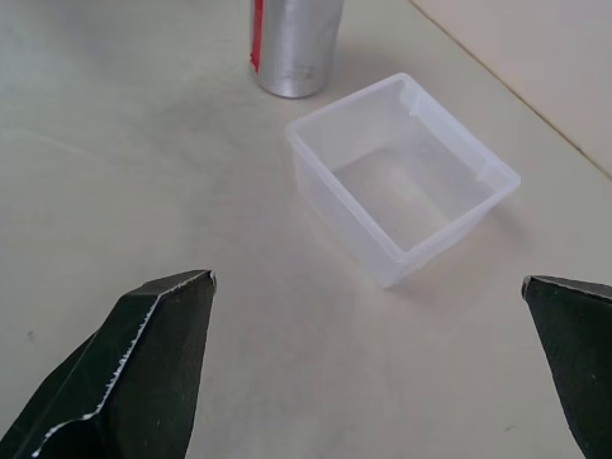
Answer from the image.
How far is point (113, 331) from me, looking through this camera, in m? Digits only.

0.070

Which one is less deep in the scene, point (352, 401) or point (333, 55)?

point (352, 401)

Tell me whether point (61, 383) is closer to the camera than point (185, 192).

Yes.

